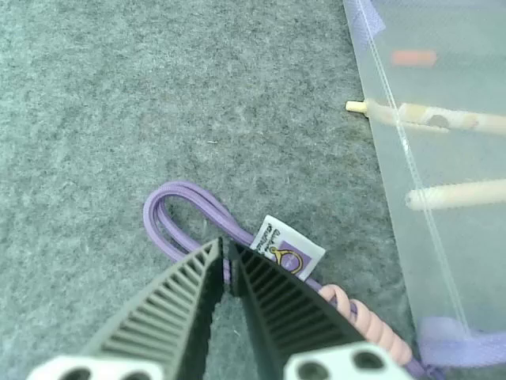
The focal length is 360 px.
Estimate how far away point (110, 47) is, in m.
0.21
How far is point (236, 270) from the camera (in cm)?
12.3
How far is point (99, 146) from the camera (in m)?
0.19
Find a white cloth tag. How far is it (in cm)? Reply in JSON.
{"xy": [278, 241], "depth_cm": 15.7}
